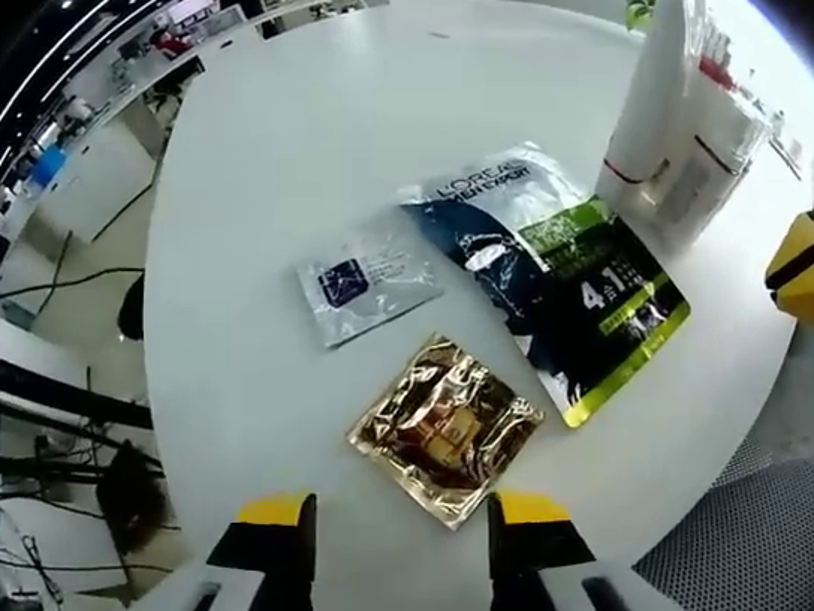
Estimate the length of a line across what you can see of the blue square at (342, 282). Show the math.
Physical size ~ 2.3 cm
Endpoints: (324, 292), (363, 273)
Size in pixels = sqrt((363 - 324)**2 + (292 - 273)**2) = 43 px
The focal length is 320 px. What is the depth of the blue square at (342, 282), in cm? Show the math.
Distance from the camera = focal length * physical size / size in pixels = 320 * 2.3 / 43 = 17.1 cm
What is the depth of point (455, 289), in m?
0.15
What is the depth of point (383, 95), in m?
0.23
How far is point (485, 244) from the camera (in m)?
0.15
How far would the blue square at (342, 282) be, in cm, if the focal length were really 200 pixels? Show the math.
Distance from the camera = focal length * physical size / size in pixels = 200 * 2.3 / 43 = 10.7 cm
